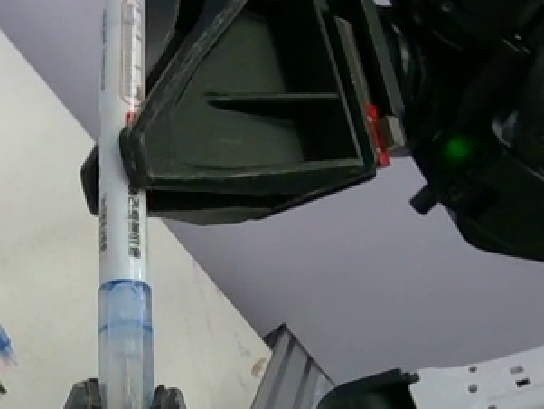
- Which is nearest the camera out of pixel (87,228) and pixel (143,397)?
- Pixel (143,397).
- How far does the camera sit from pixel (414,375)? No need to be exact. Don't use digits.
- Forty-eight centimetres.
- Compare the depth of pixel (394,171) and pixel (55,285); which is closer to the camera?
- Pixel (55,285).
- Let me know whether pixel (496,301) is farther from the camera than 37 centimetres. Write 1 for yes and 0 for no.
- 1
- Depth estimate for pixel (0,275), please. No need to be exact. Don't use digits.
- Forty-six centimetres.
